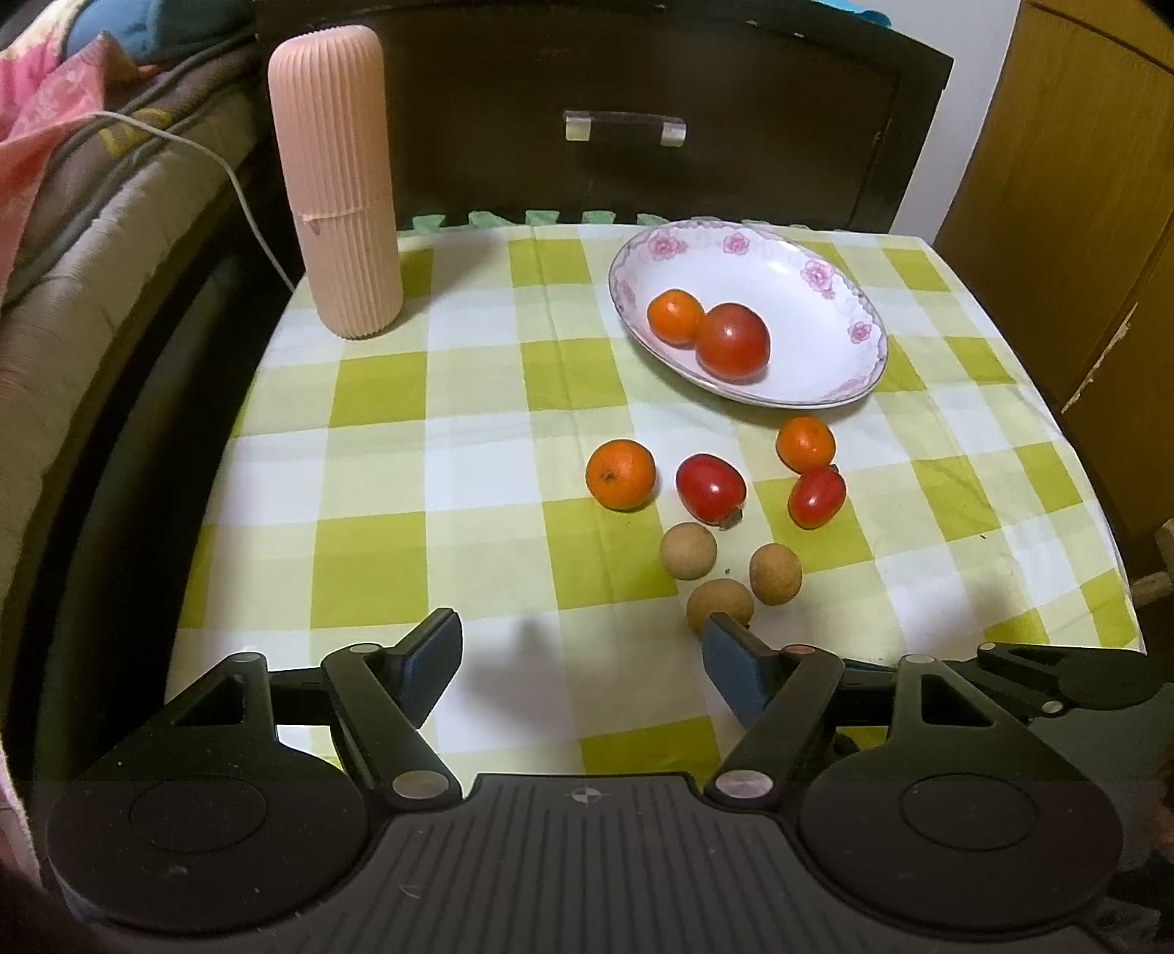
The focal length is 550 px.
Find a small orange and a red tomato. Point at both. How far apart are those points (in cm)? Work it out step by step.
Small orange: pixel (621, 468), depth ≈ 24.8 cm
Red tomato: pixel (711, 488), depth ≈ 25.3 cm
Gap across the image ≈ 4.3 cm
Depth gap = 25.3 - 24.8 = 0.5 cm
Distance = √(gap across the image² + depth gap²) = √(4.3² + 0.5²) = 4.3 cm
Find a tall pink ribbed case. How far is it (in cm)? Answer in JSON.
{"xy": [328, 94], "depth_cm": 18.1}
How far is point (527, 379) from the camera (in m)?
0.310
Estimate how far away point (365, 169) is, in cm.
22.6
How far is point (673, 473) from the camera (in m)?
0.283
